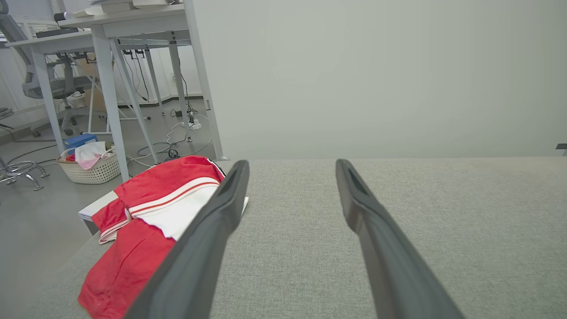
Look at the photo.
From the viewpoint of this photo, the laundry basket at pixel (x=90, y=166) is 111 cm away.
The Euclidean distance from the point at (x=355, y=211) to the garment at pixel (x=146, y=221) measures 30 cm.
Measured from the camera, the closer of the point at (x=355, y=211) and the garment at pixel (x=146, y=221) is the point at (x=355, y=211).
In camera coordinates, the point at (x=381, y=62) has a depth of 61 cm.
